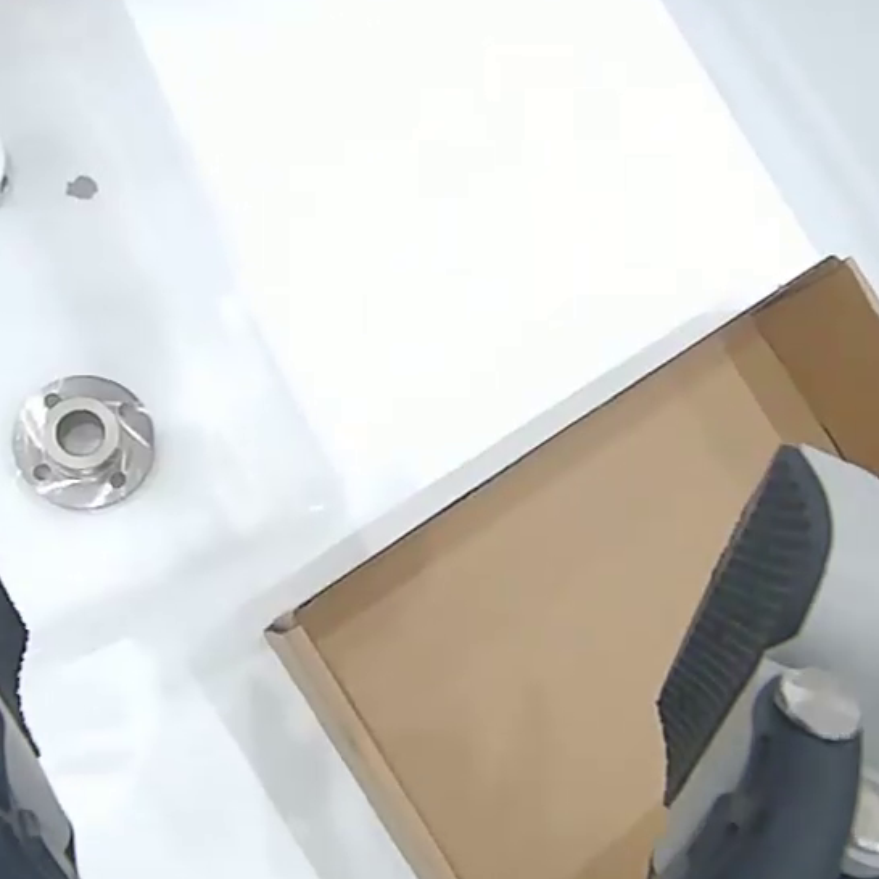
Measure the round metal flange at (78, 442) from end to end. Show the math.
Real size ≈ 5.4 cm
Edge pixels: (13, 442), (153, 442)
Size in the image = 153 - 13 = 140 px
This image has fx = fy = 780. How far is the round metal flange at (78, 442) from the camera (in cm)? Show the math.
Depth = focal length · real size / size in the image = 780 · 5.4 / 140 = 30.1 cm
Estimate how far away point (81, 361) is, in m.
0.330
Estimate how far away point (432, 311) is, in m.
0.374
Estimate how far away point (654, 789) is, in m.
0.336
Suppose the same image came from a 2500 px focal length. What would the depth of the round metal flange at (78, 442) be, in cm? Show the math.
Depth = focal length · real size / size in the image = 2500 · 5.4 / 140 = 96.4 cm
